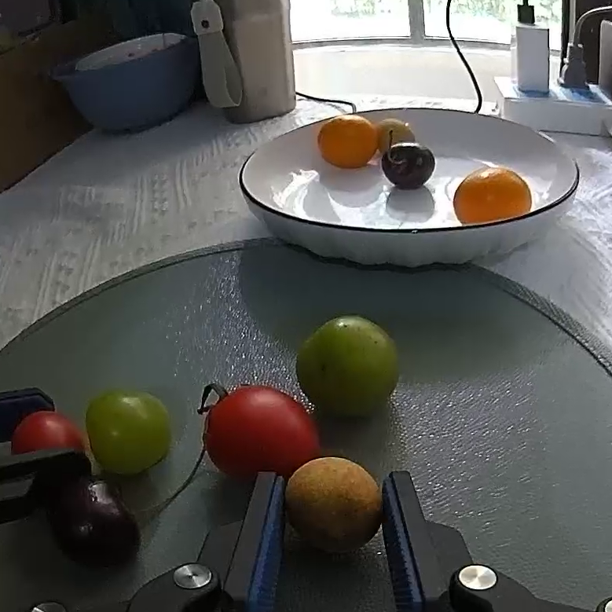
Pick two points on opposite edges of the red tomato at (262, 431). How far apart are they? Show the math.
Physical size ≈ 3.2 cm
Edge pixels: (205, 430), (317, 432)
Size in pixels = √((317 − 205)² + (432 − 430)²) = 112 px
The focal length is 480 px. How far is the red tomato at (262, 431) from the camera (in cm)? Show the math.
Distance from the camera = focal length × physical size ÷ size in pixels = 480 × 3.2 ÷ 112 = 13.7 cm
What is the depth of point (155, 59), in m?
0.358
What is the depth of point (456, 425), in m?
0.152
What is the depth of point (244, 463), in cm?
13.1
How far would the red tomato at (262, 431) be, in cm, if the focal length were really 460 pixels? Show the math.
Distance from the camera = focal length × physical size ÷ size in pixels = 460 × 3.2 ÷ 112 = 13.1 cm
